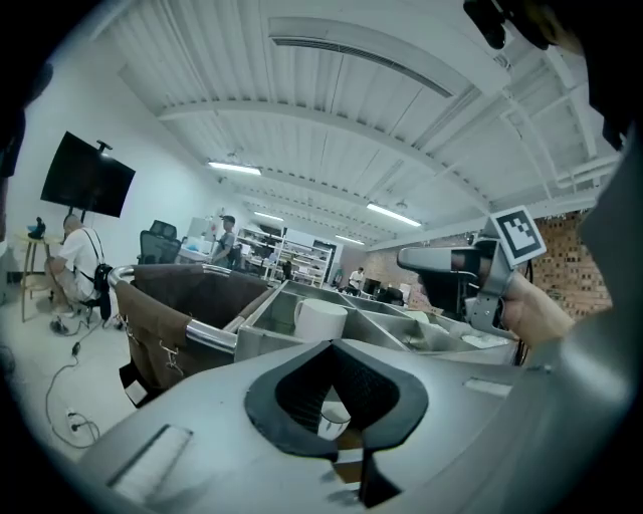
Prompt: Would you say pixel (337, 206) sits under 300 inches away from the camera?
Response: Yes.

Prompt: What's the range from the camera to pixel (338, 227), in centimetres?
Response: 416.7 centimetres.

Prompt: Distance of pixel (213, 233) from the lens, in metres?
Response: 3.240 metres.

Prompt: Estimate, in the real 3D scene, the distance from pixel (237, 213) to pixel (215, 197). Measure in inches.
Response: 35.6 inches.

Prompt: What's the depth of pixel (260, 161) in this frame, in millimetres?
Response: 2602 millimetres.

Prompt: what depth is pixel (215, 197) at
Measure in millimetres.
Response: 3478 millimetres.

